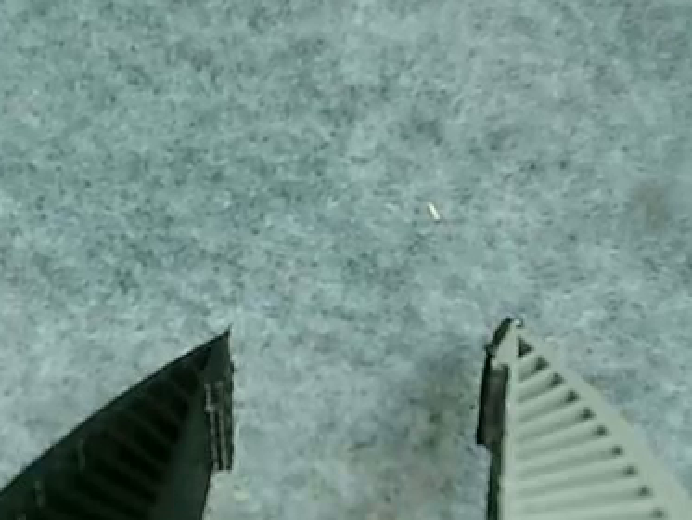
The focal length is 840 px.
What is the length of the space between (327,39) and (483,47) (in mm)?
23

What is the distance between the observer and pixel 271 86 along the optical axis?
0.125 m

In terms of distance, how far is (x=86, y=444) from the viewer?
0.318 ft

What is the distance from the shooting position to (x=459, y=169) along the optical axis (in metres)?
0.131

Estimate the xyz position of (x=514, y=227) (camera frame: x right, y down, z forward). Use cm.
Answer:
(2.6, -0.5, 13.4)

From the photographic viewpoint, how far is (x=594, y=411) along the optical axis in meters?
0.107

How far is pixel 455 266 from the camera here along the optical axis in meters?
0.135

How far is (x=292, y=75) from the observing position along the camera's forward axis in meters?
0.125

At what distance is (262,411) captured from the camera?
0.137 m

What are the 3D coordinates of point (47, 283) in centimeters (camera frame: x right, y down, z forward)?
(-4.7, 0.4, 12.8)

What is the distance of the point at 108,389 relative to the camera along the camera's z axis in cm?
13.3

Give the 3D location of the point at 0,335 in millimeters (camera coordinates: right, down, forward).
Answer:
(-54, 12, 129)

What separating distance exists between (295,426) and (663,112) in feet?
0.248

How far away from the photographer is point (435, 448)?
0.465ft

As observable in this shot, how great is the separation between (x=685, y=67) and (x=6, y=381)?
116 mm

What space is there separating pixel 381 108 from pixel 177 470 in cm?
6.1

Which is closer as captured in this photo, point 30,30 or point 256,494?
point 30,30

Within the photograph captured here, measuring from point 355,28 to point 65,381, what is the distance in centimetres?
7.1

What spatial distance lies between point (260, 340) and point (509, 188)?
0.046 m
